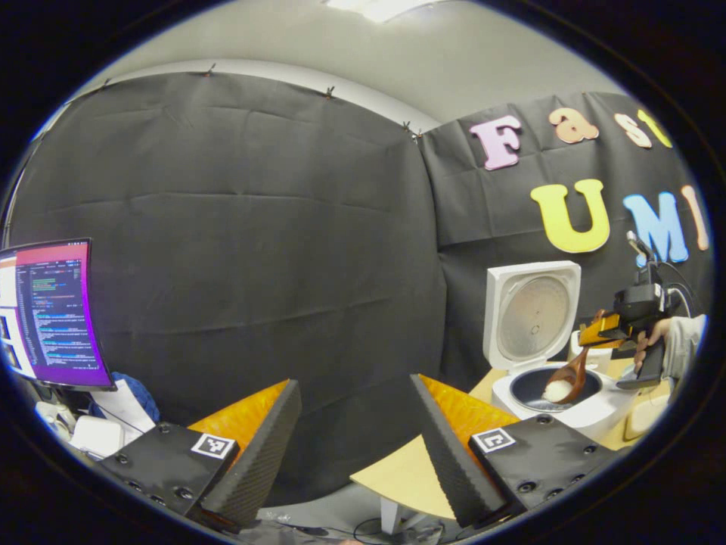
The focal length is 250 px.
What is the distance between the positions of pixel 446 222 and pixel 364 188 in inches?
20.18

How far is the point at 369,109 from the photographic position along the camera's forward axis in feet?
3.539

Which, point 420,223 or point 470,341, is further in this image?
point 420,223

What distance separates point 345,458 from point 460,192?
153.3 cm

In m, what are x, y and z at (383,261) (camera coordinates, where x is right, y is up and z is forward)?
(0.084, 0.050, 0.964)

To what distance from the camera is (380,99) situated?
2022 mm

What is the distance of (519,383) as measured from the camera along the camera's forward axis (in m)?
0.381

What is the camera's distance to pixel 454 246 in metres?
1.154

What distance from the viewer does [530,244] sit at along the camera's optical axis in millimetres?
833

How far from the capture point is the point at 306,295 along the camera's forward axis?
2.382 ft

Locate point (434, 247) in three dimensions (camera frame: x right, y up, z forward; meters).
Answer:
(0.374, 0.145, 1.216)

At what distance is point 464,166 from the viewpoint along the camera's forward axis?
1.085 metres

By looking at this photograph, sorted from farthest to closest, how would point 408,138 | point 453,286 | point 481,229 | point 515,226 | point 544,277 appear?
point 408,138
point 453,286
point 481,229
point 515,226
point 544,277

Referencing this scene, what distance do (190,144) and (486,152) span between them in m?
1.269

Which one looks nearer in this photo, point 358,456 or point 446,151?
point 358,456

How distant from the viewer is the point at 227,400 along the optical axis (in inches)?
20.34

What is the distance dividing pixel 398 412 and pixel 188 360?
913mm

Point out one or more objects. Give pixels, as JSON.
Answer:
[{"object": "wooden spoon", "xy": [561, 382]}, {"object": "white rice cooker", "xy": [592, 412]}, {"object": "lit monitor", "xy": [48, 314]}]
